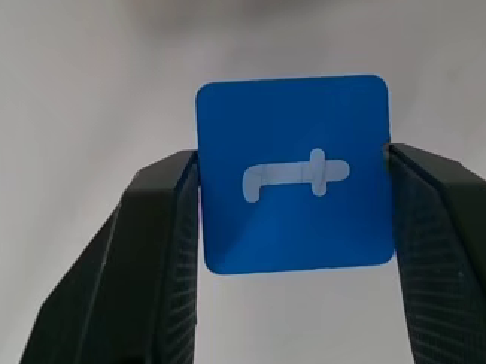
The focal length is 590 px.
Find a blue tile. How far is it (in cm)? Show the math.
Location: (295, 172)
Edges: (291, 80), (299, 269)
Span in the image = sqrt((299 - 291)^2 + (269 - 80)^2) = 189 px
Physical span: about 3.1 cm
Distance = focal length * physical span / span in the image = 590 * 3.1 / 189 = 9.7 cm
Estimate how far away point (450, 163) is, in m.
0.088
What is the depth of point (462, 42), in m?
0.137
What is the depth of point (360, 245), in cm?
9.6
